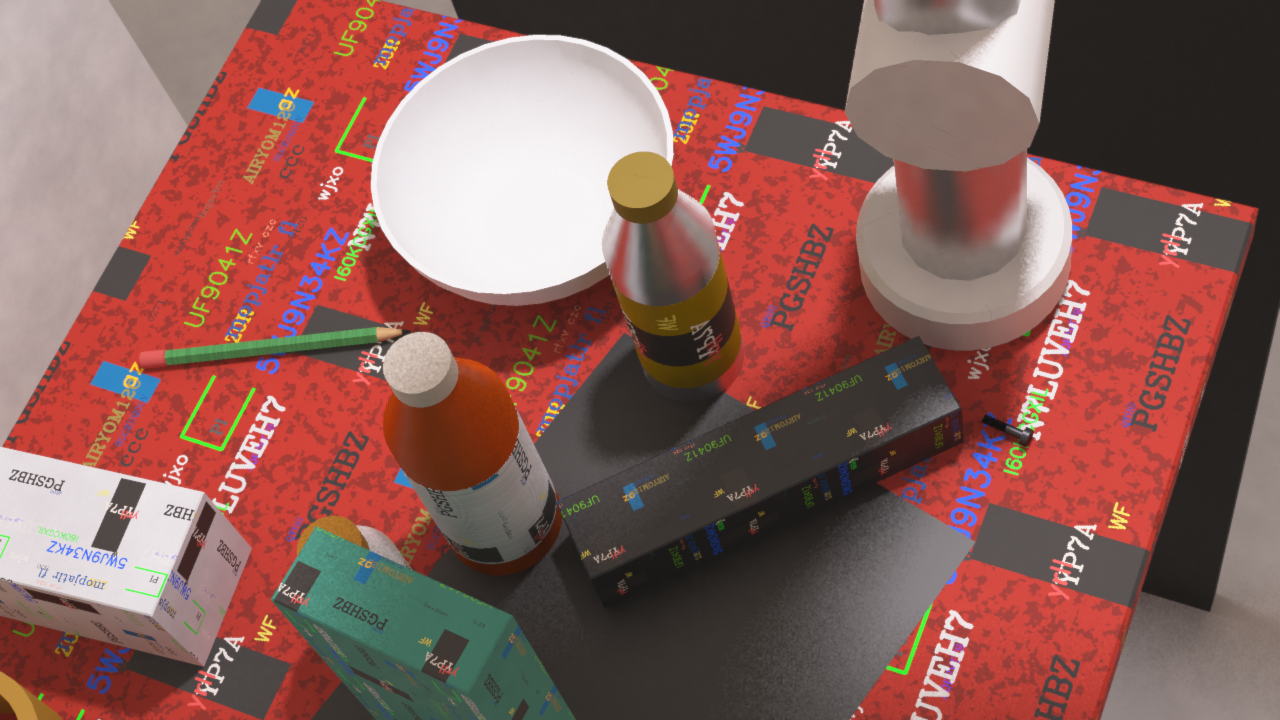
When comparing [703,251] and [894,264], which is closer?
[703,251]

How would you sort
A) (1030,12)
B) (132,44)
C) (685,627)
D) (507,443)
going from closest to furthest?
1. (1030,12)
2. (507,443)
3. (685,627)
4. (132,44)

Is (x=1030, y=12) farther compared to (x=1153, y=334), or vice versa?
(x=1153, y=334)

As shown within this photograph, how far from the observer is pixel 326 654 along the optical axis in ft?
2.823

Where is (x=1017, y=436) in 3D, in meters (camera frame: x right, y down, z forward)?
(0.183, 0.037, 0.977)

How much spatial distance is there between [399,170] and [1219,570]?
1014 millimetres

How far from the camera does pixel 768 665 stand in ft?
3.114

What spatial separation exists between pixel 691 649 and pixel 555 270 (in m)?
0.226

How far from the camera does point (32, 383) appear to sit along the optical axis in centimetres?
138.2

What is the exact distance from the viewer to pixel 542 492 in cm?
96.3

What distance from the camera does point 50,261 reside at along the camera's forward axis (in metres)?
1.364

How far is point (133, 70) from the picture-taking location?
54.86 inches

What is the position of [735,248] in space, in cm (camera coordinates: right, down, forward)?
(5.0, -5.9, 106.2)

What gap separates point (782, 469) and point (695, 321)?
0.081m

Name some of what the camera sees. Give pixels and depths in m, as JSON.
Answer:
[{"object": "bowl", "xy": [514, 166], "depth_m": 1.104}, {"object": "bottle", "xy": [468, 456], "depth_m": 0.889}]

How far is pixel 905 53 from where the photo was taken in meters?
0.821

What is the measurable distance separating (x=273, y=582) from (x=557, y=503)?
159 millimetres

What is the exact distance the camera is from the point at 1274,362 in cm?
199.1
